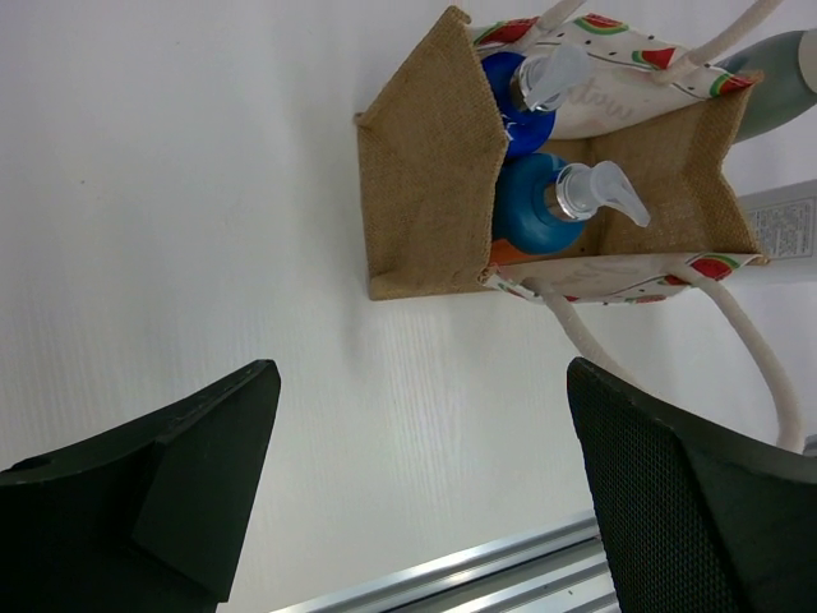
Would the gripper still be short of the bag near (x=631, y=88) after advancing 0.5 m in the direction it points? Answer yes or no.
no
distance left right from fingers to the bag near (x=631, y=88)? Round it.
right: 0.14 m
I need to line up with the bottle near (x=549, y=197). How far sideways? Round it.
right: 0.06 m
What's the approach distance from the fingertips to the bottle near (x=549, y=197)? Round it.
0.12 m
